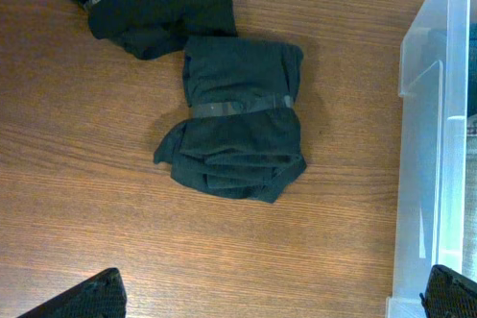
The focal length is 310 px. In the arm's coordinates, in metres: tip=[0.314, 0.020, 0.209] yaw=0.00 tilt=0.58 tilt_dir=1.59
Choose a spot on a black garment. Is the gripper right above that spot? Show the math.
Black garment: pixel (233, 155)
Where the gripper would land: (279, 235)
Gap right in the image: about -0.042 m
Gap up in the image: about 0.075 m
Image right, in the arm's axes = (cos(yaw), sin(yaw)) = (cos(0.00), sin(0.00)) = (1.000, 0.000)
Image up, in the arm's axes = (-sin(yaw), cos(yaw)) = (0.000, 1.000)
Move = gap right * image right + gap up * image up = -0.042 * (1.000, 0.000) + 0.075 * (0.000, 1.000) = (-0.042, 0.075) m
Goal = tip + move = (0.314, 0.020) + (-0.042, 0.075) = (0.272, 0.095) m
Distance to move = sqrt((-0.042)^2 + 0.075^2) = 0.086 m
Lined up (within 0.02 m)? 0.086 >= 0.02, so no
